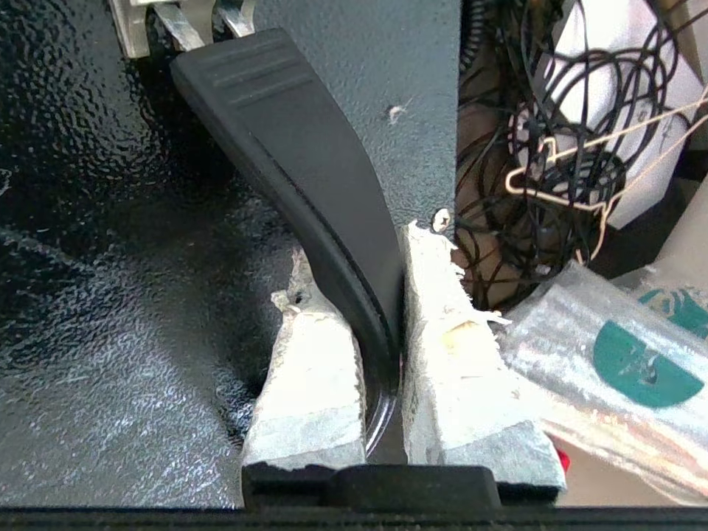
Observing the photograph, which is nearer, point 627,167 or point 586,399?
point 586,399

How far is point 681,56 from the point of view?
701 mm

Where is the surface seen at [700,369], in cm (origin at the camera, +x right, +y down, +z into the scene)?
(30.5, 9.2, 43.1)

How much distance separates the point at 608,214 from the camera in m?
0.770

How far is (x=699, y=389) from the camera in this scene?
1.388 feet

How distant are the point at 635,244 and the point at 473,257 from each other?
335mm

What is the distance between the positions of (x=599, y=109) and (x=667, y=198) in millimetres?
302

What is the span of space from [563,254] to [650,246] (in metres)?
0.194

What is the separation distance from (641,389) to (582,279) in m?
0.119

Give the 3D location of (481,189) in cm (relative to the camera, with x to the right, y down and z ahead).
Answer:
(16.8, -10.2, 64.2)

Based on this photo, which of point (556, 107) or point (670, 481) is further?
point (556, 107)

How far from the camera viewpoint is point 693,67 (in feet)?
2.448

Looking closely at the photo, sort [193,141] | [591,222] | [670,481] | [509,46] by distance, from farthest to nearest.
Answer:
[591,222], [509,46], [670,481], [193,141]

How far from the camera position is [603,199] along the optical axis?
697 millimetres

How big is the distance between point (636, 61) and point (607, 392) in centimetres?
46.0

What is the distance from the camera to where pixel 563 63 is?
59.2 cm

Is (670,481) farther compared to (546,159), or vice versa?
(546,159)

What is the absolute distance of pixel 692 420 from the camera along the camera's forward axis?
417mm

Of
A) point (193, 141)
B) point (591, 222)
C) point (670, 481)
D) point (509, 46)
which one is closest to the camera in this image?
point (193, 141)

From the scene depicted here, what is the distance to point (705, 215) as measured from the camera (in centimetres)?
72.2

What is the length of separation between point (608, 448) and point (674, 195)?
1.920 feet

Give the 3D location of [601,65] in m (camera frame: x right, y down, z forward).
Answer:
(0.311, -0.253, 0.611)

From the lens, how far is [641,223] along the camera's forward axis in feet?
2.712
